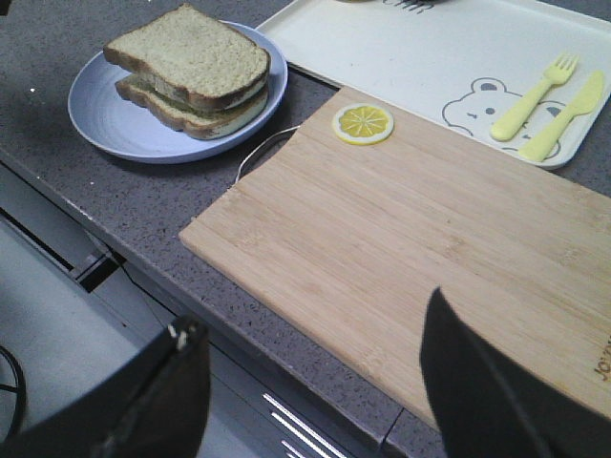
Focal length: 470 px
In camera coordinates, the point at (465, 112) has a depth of 18.8 in.
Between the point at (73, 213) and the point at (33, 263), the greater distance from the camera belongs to the point at (33, 263).
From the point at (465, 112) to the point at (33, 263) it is 54.7 in.
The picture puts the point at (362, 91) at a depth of 19.9 in.
